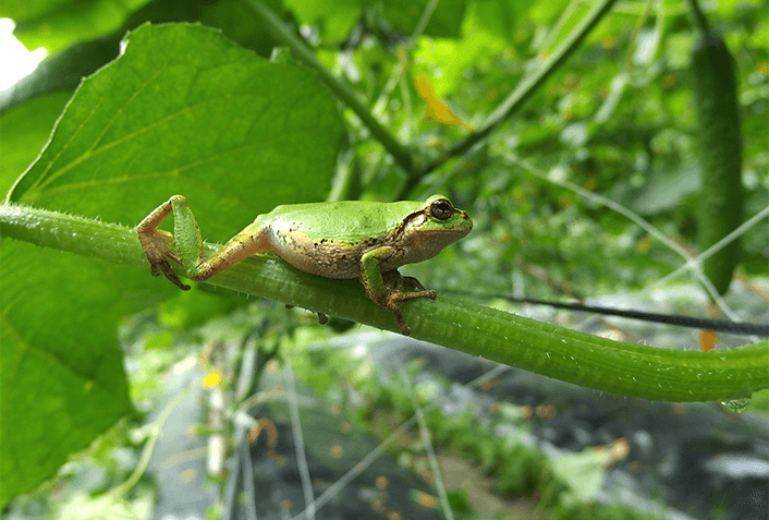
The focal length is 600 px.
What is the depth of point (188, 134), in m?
0.115
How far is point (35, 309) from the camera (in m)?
0.130
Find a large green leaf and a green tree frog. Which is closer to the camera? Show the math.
Large green leaf: pixel (186, 135), depth ≈ 11.5 cm
Green tree frog: pixel (319, 244), depth ≈ 8.6 cm
Comparison: 8.6 < 11.5
Closer to the camera: green tree frog
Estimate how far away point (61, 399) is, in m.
0.142
